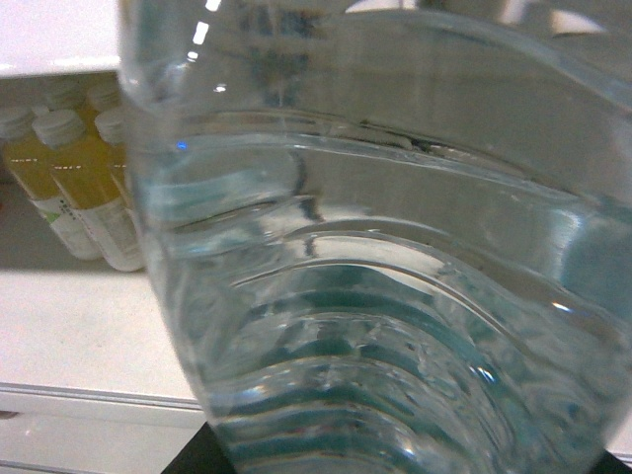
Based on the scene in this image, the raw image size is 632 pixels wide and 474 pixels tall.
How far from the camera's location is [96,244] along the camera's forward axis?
417 mm

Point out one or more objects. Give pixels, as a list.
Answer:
- water bottle (395,277)

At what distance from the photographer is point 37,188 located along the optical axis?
1.300ft

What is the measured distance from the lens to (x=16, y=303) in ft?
1.449

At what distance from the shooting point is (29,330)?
41.0cm

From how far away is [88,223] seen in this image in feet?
1.293

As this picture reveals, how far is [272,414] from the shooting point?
83mm

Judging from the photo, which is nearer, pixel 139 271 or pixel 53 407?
pixel 53 407

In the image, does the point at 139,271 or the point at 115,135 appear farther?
the point at 139,271

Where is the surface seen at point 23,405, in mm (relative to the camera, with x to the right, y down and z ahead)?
(-272, 145, 360)

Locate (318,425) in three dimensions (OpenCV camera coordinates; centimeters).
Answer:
(-0.1, 4.0, 8.9)

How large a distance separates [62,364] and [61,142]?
20.5cm

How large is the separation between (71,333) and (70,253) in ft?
0.347

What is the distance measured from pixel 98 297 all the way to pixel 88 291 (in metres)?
0.020

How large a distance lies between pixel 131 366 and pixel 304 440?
13.04 inches

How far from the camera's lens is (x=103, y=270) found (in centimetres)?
46.3

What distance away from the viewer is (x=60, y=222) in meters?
0.423
